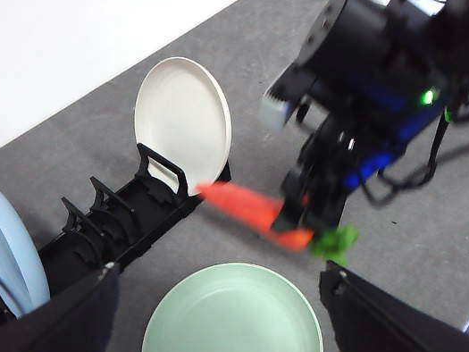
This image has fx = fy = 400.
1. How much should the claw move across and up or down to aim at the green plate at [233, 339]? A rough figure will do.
14 millimeters right and 252 millimeters down, roughly.
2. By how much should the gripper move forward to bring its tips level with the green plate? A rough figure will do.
267 millimeters forward.
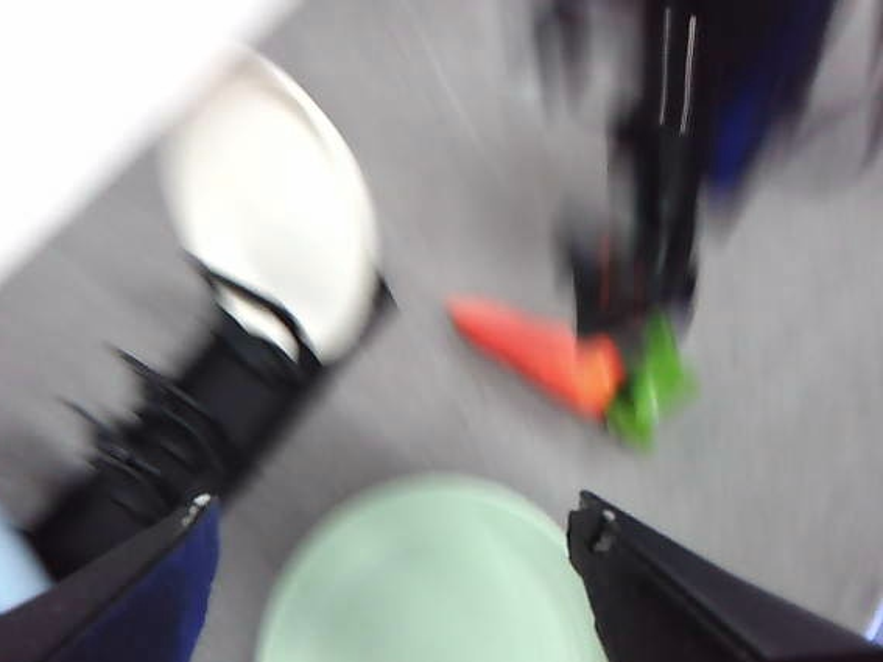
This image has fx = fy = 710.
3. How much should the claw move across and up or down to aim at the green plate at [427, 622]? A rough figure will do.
18 millimeters right and 212 millimeters down, roughly.
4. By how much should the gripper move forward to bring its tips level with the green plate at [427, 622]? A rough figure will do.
226 millimeters forward.
